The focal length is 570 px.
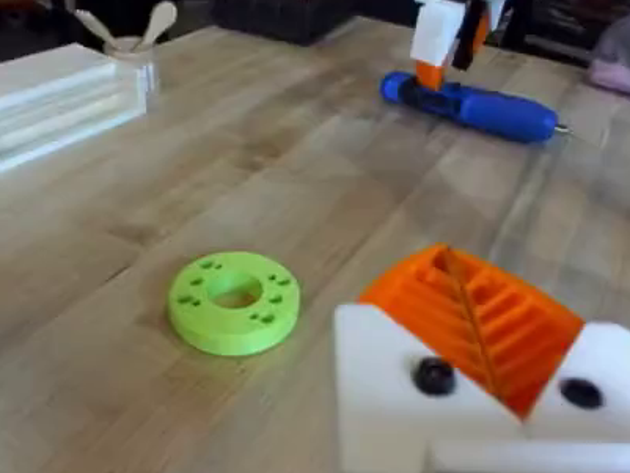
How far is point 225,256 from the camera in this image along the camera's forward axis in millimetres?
423

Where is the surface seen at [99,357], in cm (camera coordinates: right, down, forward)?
(-13.9, 7.8, 36.5)

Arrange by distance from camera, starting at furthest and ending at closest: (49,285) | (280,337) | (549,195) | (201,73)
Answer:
1. (201,73)
2. (549,195)
3. (49,285)
4. (280,337)

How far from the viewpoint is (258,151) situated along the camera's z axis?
0.602 m

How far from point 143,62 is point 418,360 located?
625 millimetres

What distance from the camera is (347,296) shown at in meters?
0.428

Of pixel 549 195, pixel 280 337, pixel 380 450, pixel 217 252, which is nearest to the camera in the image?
pixel 380 450

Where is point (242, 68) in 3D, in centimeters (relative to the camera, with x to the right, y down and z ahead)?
(-10.0, -23.2, 79.2)

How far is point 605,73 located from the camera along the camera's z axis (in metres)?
0.808

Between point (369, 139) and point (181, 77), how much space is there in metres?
0.278

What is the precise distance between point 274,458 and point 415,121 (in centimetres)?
48.0

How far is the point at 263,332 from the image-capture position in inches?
14.48

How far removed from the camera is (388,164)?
60.0 cm

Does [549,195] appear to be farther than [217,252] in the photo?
Yes

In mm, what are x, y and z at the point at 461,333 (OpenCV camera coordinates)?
(34, 23, 133)

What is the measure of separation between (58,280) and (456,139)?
1.477 ft

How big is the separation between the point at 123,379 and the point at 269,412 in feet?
0.307

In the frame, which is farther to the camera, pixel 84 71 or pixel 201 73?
pixel 201 73

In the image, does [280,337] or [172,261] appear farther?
[172,261]

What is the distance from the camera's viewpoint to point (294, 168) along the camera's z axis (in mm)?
579

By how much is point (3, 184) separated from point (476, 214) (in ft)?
1.432

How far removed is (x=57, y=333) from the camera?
1.243 ft

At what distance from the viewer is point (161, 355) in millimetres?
369
